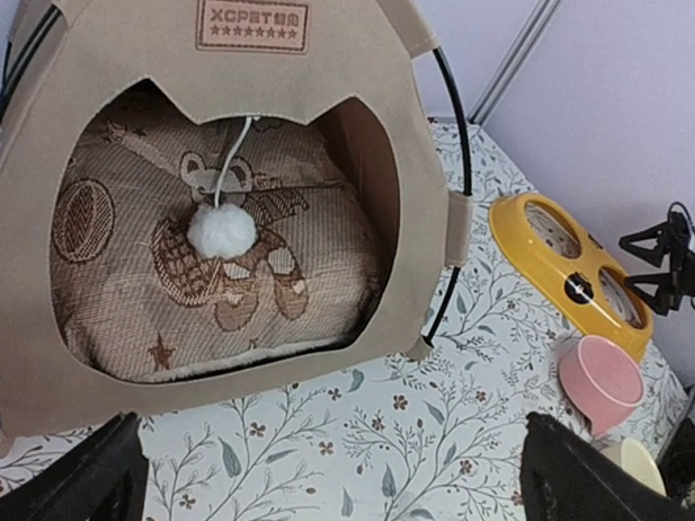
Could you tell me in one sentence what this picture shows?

A beige tent-style pet house with a patterned cushion inside and a fluffy ball hanging in its opening stands on a floral-patterned surface, with a yellow double-bowl holder and a couple of cups to the right.

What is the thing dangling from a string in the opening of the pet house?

A fluffy white pom-pom

Distance from the jaw tips to the bear-print cushion seen at [165, 291] along the approach axis? I need it in cm.

Around 17.1 cm to go.

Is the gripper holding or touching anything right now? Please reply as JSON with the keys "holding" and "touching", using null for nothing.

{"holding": null, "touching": null}

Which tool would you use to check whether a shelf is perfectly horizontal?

A spirit level

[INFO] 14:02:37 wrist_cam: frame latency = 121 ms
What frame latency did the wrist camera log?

The wrist camera logged a frame latency of 121 ms.

